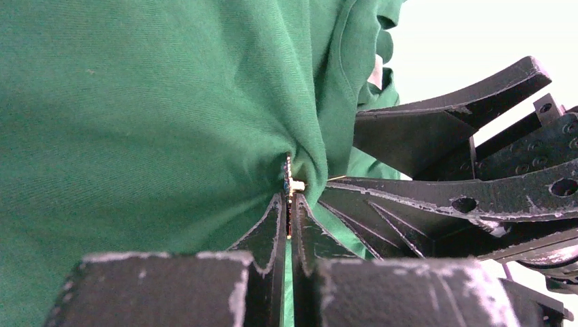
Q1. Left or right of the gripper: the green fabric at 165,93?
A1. Left for the green fabric at 165,93.

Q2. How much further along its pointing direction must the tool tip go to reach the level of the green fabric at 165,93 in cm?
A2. I'd say 1.1 cm.

